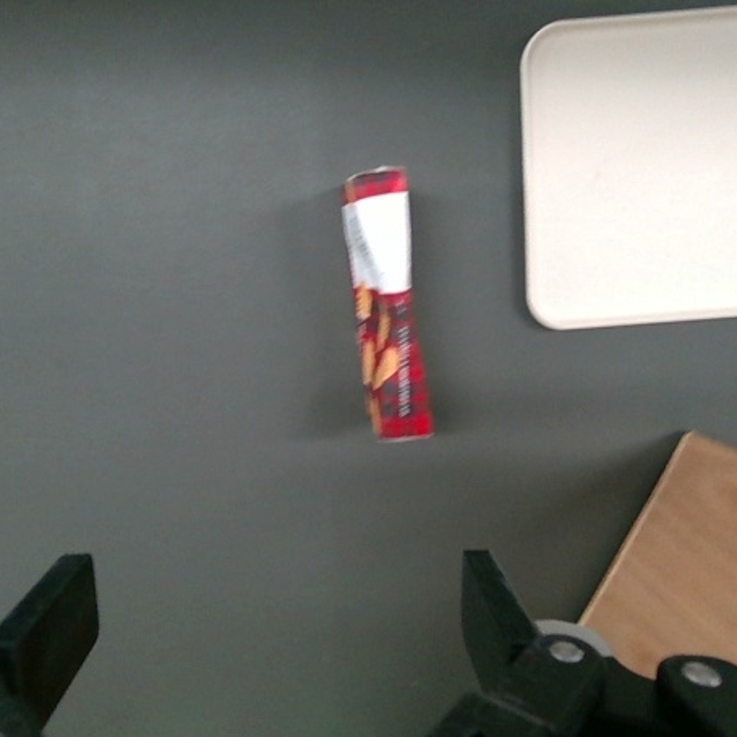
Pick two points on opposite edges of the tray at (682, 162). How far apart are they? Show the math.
Physical span ≈ 26.8 cm
Opposite edges: (674, 12), (687, 319)
Span in the image = √((687 - 674)² + (319 - 12)²) = 307 px
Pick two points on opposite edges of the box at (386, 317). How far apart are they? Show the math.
Physical span ≈ 20.9 cm
Opposite edges: (371, 170), (399, 437)
Span in the image = √((399 - 371)² + (437 - 170)²) = 268 px
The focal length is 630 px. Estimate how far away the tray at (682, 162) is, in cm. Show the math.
Distance from the camera = focal length · physical span / span in the image = 630 · 26.8 / 307 = 55.0 cm
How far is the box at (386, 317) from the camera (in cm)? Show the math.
Distance from the camera = focal length · physical span / span in the image = 630 · 20.9 / 268 = 49.1 cm
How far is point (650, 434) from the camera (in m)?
0.60
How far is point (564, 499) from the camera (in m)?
0.61
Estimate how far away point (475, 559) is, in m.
0.14
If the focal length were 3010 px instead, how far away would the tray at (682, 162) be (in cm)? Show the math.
Distance from the camera = focal length · physical span / span in the image = 3010 · 26.8 / 307 = 262.8 cm
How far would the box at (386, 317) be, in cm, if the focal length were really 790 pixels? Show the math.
Distance from the camera = focal length · physical span / span in the image = 790 · 20.9 / 268 = 61.6 cm
